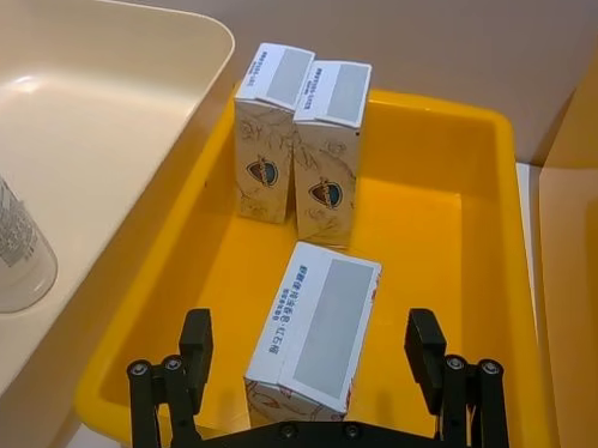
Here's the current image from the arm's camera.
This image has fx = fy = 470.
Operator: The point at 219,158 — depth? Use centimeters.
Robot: ~27.6cm
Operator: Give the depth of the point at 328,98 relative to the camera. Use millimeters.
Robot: ~251mm
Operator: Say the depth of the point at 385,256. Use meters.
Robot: ~0.313m
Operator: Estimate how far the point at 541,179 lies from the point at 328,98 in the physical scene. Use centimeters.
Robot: ~19.4cm
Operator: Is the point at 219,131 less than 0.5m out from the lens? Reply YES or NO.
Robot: YES
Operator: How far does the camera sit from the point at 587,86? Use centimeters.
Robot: ~28.7cm
